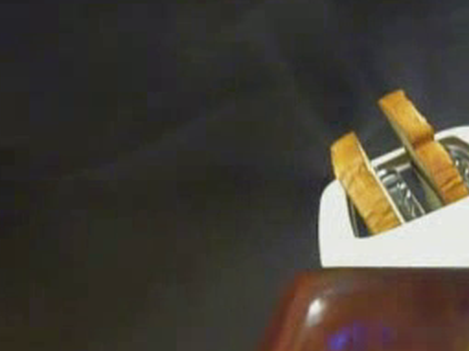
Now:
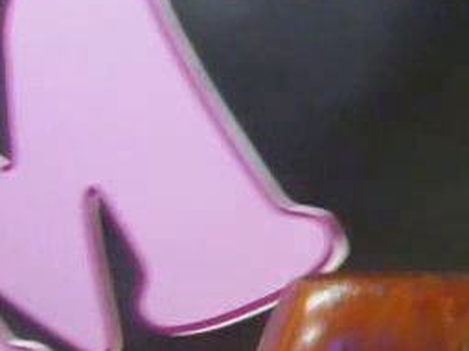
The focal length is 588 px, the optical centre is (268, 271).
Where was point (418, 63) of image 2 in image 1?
out of view
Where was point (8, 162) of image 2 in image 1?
out of view
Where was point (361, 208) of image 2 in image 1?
out of view
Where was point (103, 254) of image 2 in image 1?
out of view
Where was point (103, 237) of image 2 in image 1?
out of view
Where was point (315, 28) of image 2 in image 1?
out of view
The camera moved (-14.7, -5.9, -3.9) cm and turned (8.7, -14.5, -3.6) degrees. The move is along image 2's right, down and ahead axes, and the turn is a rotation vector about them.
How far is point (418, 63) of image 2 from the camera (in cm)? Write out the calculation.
Same point in image 1: out of view, so can't triangulate
Estimated depth ≈ 33.3 cm
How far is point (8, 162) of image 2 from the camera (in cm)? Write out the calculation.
Same point in image 1: out of view, so can't triangulate
Estimated depth ≈ 36.3 cm
